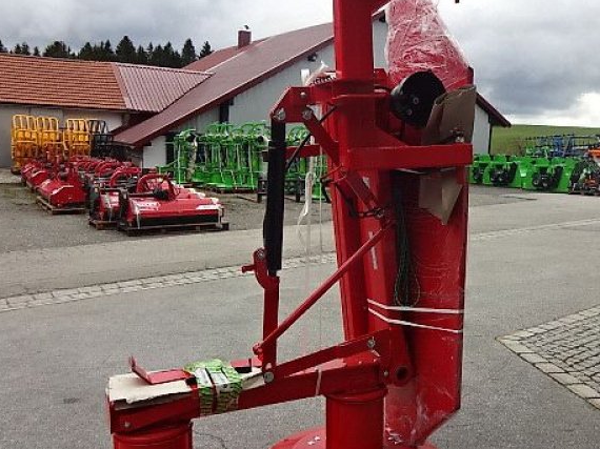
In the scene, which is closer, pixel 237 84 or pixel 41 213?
pixel 41 213

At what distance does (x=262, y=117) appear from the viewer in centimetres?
2499

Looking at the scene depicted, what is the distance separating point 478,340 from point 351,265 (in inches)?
116

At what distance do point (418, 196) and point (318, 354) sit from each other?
2.92ft

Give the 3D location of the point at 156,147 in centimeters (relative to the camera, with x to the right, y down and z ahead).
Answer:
(-533, -287, 2414)

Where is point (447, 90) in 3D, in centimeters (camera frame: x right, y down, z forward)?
(65, -59, 275)

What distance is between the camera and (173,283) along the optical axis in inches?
311

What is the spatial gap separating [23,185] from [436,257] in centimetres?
2029

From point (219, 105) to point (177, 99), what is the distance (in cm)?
562

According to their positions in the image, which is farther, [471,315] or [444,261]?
[471,315]

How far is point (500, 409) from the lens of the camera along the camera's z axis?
4030mm

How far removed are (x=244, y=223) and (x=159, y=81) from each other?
763 inches

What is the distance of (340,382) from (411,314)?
19.2 inches

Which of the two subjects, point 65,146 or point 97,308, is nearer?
point 97,308

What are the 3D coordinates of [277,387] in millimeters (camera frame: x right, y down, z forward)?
(-98, 717, 2804)

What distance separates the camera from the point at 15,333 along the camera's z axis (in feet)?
19.5

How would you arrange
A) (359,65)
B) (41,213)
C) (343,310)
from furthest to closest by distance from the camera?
(41,213) → (343,310) → (359,65)

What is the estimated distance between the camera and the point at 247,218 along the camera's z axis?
1445 cm

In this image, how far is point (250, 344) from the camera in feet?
18.0

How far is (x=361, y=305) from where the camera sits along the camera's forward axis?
328 centimetres

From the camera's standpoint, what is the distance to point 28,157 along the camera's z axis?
24918 millimetres

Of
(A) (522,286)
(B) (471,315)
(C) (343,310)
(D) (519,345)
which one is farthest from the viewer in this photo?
(A) (522,286)

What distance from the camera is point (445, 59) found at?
2798 mm
